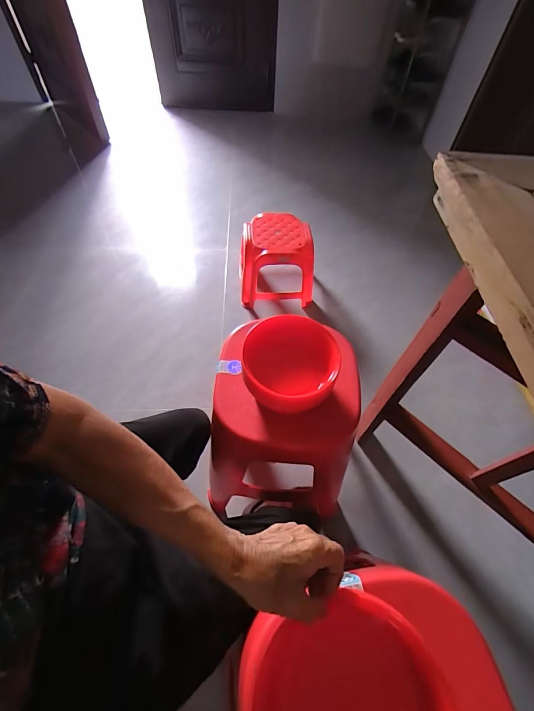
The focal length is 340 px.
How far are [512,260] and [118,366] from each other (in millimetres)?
1234

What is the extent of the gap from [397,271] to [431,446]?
0.883 metres

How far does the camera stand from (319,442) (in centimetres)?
60.6

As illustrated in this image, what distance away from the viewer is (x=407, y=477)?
3.288ft

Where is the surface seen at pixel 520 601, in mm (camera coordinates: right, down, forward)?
(597, 574, 809)

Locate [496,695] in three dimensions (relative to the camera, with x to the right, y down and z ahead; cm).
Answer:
(24.0, 35.3, 36.5)

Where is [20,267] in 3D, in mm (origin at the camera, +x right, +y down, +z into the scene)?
(-1194, -435, 1640)

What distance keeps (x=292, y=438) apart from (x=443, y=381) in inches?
34.70

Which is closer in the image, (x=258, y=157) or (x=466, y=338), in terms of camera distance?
(x=466, y=338)

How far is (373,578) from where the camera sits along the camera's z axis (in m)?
0.433

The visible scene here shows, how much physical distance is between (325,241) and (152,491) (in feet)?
5.104

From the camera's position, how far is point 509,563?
84.6 cm

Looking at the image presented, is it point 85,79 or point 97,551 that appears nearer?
point 97,551

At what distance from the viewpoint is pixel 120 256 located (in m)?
1.600

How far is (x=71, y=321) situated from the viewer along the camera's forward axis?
1.419m

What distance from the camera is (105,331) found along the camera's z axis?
138.0 centimetres

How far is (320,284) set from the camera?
1476mm

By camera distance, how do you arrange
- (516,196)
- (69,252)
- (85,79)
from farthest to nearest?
(85,79)
(69,252)
(516,196)

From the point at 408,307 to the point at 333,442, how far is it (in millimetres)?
966

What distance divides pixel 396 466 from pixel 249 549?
83.2cm

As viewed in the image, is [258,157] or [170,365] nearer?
[170,365]

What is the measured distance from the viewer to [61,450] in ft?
0.951

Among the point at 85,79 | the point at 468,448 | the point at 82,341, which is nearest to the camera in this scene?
the point at 468,448
